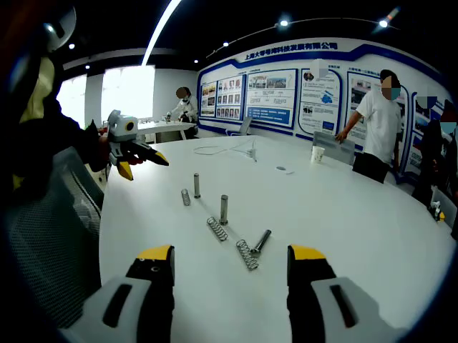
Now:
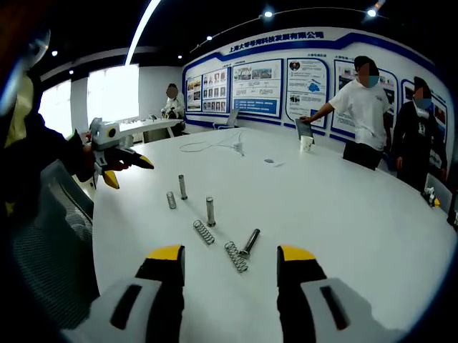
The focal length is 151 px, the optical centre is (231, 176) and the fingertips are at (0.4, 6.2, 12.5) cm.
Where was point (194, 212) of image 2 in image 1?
[206, 210]
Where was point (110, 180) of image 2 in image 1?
[124, 171]
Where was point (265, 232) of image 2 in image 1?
[275, 234]
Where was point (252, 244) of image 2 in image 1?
[263, 243]
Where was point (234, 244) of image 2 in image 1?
[245, 242]
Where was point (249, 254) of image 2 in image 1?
[260, 253]
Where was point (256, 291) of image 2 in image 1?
[265, 289]
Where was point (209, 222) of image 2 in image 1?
[221, 220]
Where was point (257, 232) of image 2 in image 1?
[268, 233]
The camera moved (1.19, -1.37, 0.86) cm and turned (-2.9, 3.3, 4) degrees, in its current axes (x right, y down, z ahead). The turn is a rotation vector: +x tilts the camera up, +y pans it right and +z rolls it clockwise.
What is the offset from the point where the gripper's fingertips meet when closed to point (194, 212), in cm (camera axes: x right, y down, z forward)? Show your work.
In image 1: (206, 210)
Lens distortion: small
Corrected for the turn = (206, 210) rotated by (2.9, -3.3, -4) degrees = (199, 204)
Disparity in y = 204 - 212 = -8 px, too small to triangulate
Depth ≈ 29.3 cm
Right of the camera ≈ -7.6 cm
Down from the camera ≈ 7.3 cm
From the fingertips = (right, down, depth) - fingertips = (-7.6, 7.3, 29.3) - (0.4, 6.2, 12.5) = (-8.0, 1.1, 16.8) cm
Between the fingers? no
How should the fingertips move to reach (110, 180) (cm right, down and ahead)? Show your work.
In image 1: (124, 171)
Lens distortion: too large to triangulate
Depth ≈ 22.3 cm
Right of the camera ≈ -23.4 cm
Down from the camera ≈ 0.7 cm
From the fingertips = (right, down, depth) - fingertips = (-23.4, 0.7, 22.3) - (0.4, 6.2, 12.5) = (-23.8, -5.5, 9.8) cm
Between the fingers? no
